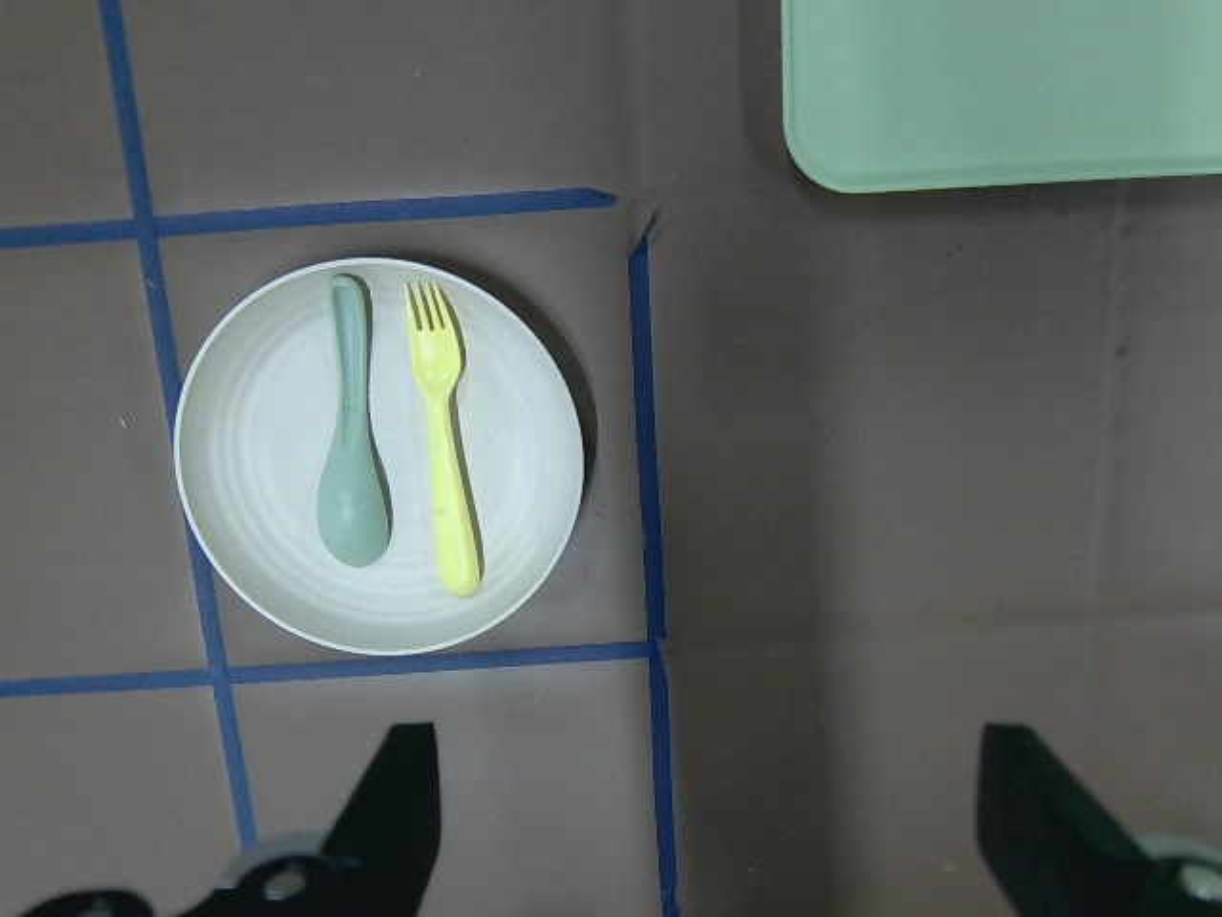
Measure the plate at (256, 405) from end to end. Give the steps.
Actual span: about 20.1 cm
Edge pixels: (174, 456), (583, 456)
Span in pixels = 583 - 174 = 409 px
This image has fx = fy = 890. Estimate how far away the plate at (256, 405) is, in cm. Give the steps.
Distance from the camera = focal length * actual span / span in pixels = 890 * 20.1 / 409 = 43.7 cm
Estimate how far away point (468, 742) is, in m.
0.501
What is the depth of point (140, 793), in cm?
50.4
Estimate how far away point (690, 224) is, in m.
0.436
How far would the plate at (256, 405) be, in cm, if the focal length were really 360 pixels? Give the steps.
Distance from the camera = focal length * actual span / span in pixels = 360 * 20.1 / 409 = 17.7 cm
